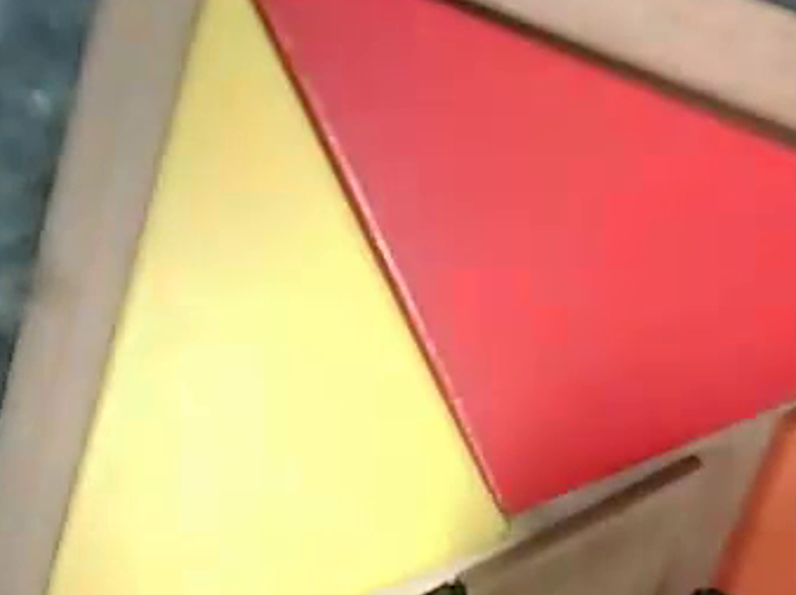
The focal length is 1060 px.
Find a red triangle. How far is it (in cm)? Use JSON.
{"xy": [632, 273], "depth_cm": 11.6}
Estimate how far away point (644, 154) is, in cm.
11.2
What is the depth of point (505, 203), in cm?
11.4
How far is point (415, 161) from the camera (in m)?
0.114
